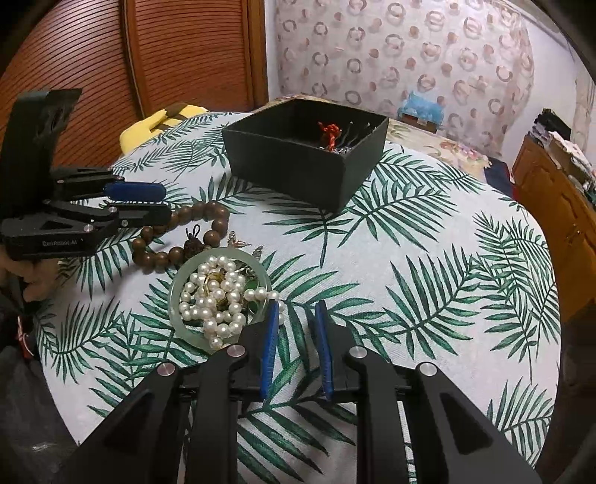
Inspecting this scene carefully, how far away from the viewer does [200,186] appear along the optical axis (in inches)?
8.89

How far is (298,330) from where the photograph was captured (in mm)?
131

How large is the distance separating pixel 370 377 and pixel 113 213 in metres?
0.169

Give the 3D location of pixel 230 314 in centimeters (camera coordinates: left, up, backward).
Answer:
(3.9, -3.7, -12.7)

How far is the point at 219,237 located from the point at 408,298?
144 millimetres

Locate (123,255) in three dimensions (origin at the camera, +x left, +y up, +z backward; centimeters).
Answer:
(16.3, -0.4, -17.0)

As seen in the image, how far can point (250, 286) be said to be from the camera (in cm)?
14.0

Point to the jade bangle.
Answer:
[176, 318]

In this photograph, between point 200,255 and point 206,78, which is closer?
point 200,255

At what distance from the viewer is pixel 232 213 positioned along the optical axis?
0.195 m

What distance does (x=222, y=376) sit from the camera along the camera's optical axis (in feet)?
0.205

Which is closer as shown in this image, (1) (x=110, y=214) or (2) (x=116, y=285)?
(1) (x=110, y=214)

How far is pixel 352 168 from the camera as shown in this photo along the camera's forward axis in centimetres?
16.6

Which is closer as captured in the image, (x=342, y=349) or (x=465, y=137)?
(x=342, y=349)

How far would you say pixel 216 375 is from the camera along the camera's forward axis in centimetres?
6.2

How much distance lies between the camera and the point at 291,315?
0.137 meters

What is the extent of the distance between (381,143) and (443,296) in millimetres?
166

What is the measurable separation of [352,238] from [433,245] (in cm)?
7.1
